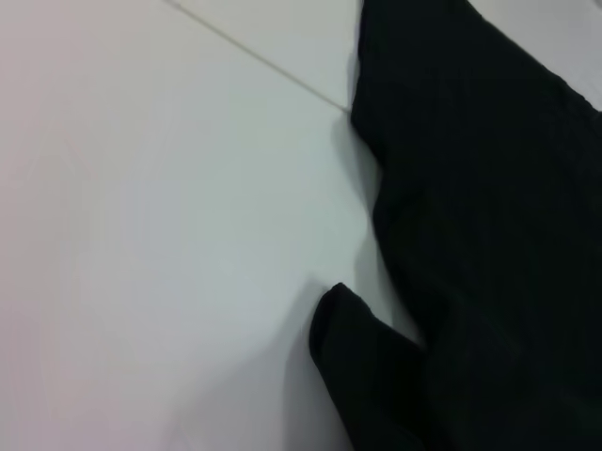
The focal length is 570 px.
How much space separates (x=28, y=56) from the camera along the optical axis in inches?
9.58

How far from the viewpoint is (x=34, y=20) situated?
255 mm

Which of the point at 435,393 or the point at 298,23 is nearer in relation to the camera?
the point at 435,393

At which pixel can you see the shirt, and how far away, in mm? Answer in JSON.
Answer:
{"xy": [489, 235], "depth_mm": 378}

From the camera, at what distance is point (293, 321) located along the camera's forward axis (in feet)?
0.836

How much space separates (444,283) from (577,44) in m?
0.545

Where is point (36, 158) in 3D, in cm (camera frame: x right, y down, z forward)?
(-9.9, -2.7, 22.2)

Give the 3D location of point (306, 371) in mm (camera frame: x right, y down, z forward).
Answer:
(5, 61, 246)

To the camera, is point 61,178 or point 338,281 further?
point 338,281

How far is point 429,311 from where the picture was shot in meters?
0.294

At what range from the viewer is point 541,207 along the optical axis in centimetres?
43.8

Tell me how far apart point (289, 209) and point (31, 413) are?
15.0cm

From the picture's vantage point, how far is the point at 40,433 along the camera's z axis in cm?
17.8

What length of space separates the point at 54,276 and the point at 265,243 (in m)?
0.097

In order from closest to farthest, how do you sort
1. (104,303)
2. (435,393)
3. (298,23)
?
(104,303)
(435,393)
(298,23)

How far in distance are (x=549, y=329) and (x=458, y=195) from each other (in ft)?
0.332

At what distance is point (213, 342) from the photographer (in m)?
0.227

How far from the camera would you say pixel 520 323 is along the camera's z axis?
0.348 m
